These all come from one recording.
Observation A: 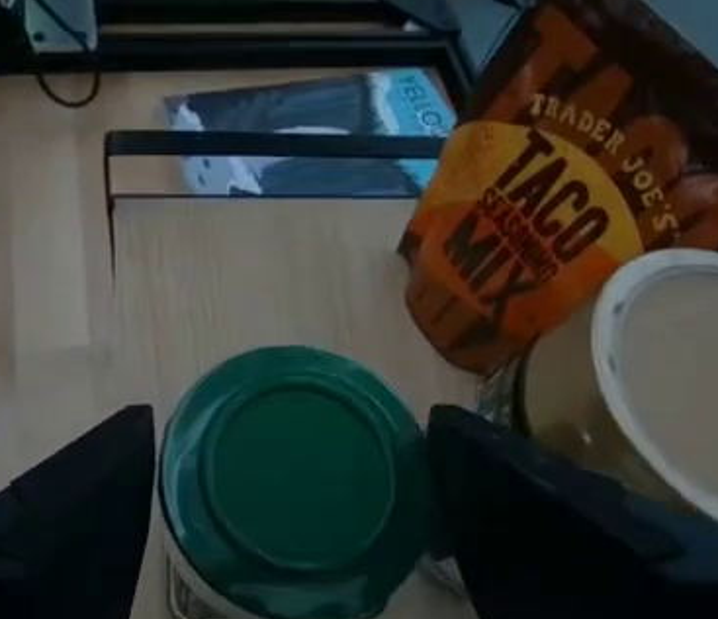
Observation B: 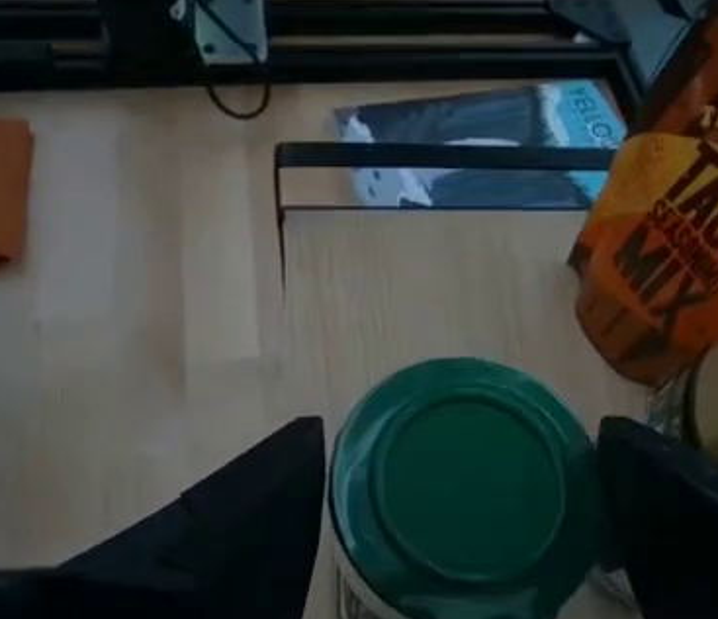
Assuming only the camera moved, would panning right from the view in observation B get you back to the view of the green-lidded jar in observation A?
yes
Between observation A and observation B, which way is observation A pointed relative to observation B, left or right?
right
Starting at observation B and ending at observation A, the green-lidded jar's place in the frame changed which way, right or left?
left
